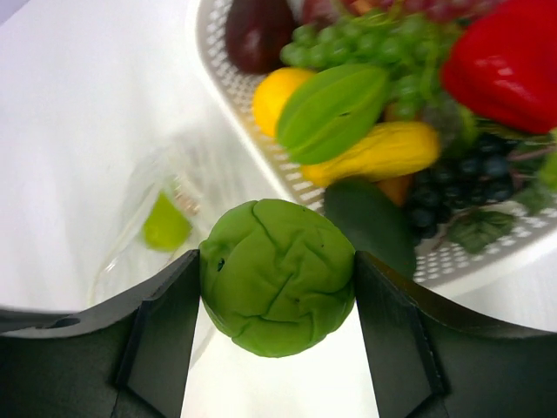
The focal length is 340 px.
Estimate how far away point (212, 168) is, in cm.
42.9
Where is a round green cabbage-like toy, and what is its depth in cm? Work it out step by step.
Location: (277, 263)
Opposite edges: (277, 199), (277, 356)
Span in pixels = 356 − 199 = 157 px
Actual span ≈ 6.3 cm
Distance = focal length × actual span ÷ span in pixels = 340 × 6.3 ÷ 157 = 13.6 cm
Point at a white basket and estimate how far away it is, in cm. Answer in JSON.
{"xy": [447, 270], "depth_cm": 26.6}
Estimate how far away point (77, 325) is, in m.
0.070
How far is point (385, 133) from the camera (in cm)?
27.4
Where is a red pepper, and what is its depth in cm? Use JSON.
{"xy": [499, 70], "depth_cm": 21.1}
